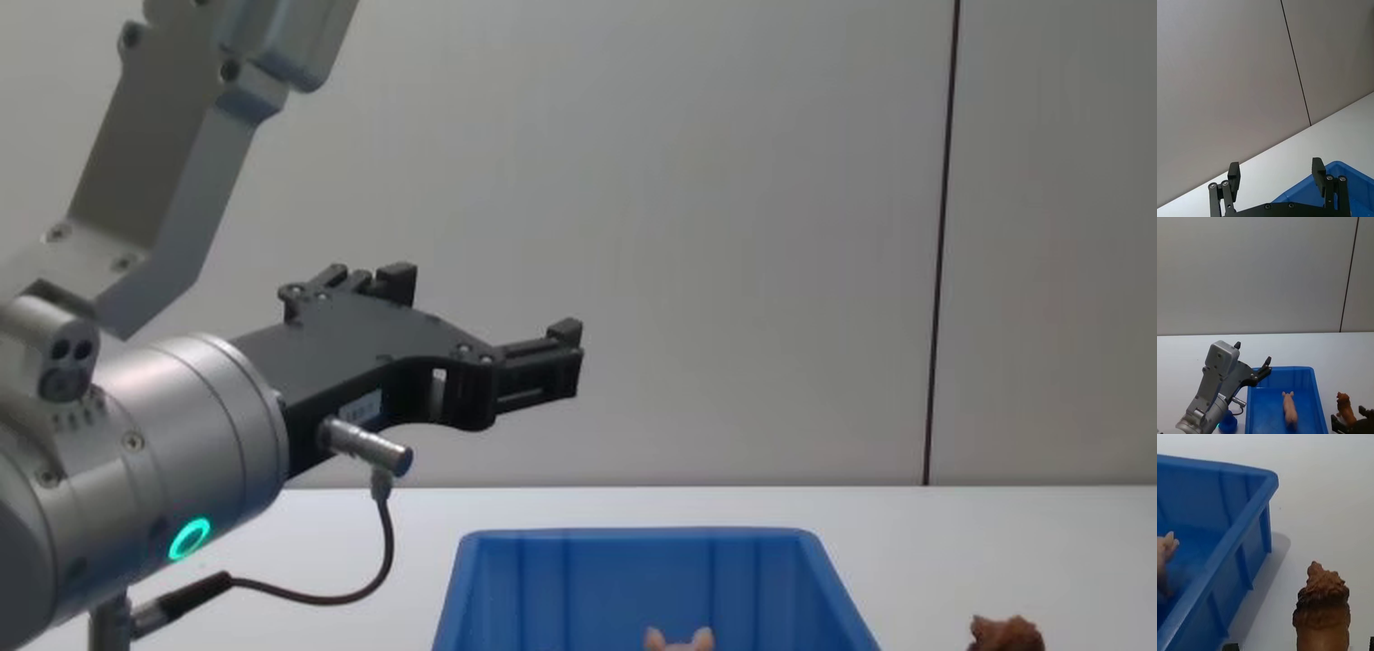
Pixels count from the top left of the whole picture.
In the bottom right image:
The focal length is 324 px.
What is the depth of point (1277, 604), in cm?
26.0
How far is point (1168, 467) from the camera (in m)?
0.280
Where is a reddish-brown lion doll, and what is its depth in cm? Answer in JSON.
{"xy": [1321, 629], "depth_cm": 17.7}
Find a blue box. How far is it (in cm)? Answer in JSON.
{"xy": [1239, 551], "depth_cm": 22.6}
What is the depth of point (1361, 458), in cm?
42.4
